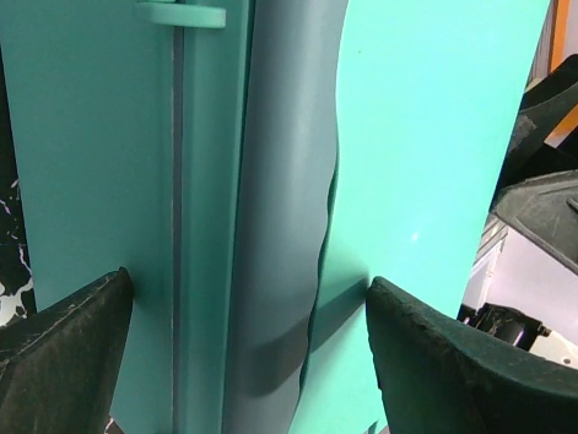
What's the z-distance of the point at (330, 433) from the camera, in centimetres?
16.4 cm.
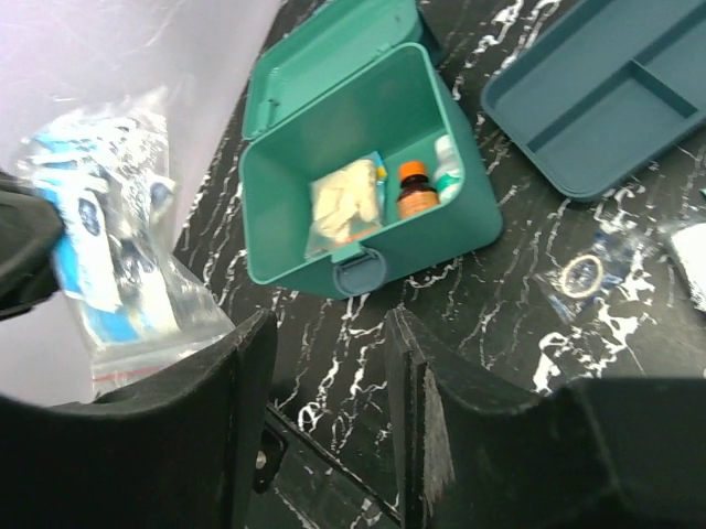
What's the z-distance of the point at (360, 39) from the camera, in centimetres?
47.3 cm.
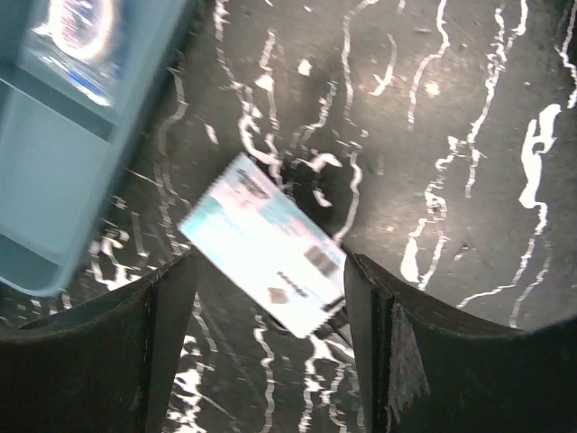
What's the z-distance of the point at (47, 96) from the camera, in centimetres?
18.9 cm.
